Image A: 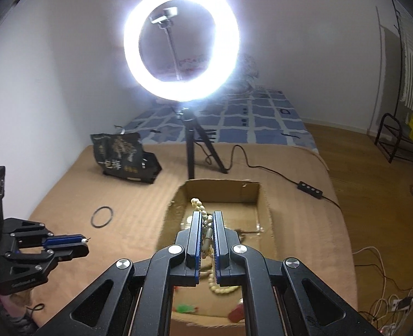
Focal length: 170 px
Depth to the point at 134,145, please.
I'd estimate 16.1 in.
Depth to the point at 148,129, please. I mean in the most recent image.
Looks like 31.6 in.
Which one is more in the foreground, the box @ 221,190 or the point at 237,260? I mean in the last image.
The point at 237,260, by the look of it.
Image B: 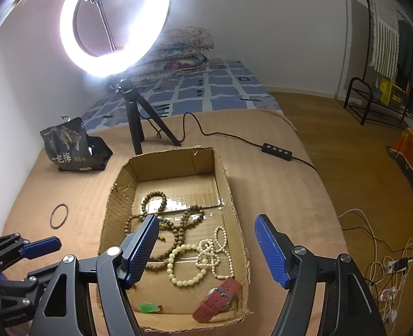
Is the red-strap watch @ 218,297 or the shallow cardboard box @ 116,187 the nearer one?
The red-strap watch is closer.
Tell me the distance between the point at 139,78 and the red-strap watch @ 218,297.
Around 45.9 in, point to point.
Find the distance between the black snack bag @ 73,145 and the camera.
Somewhere near 13.2 in.
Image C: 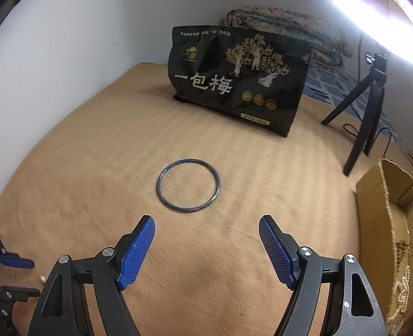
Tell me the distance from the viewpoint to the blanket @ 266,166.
8.0 in.
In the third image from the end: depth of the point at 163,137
That's 27.3 in.
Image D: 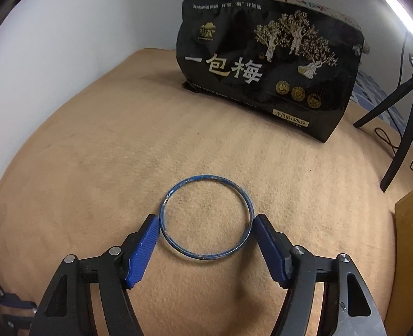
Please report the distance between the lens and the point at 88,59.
The depth is 10.6 in.
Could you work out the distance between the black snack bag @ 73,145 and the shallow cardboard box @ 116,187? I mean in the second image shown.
Around 9.2 in.
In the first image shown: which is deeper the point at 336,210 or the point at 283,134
It's the point at 283,134.
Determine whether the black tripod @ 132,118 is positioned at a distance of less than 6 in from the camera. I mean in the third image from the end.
no
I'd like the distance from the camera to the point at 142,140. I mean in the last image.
I'd estimate 6.9 in.
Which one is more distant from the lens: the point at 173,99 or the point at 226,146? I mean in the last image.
It would be the point at 173,99.
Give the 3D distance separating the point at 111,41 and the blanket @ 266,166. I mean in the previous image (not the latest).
Roughly 20.6 in.
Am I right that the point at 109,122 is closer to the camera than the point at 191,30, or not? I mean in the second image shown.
yes
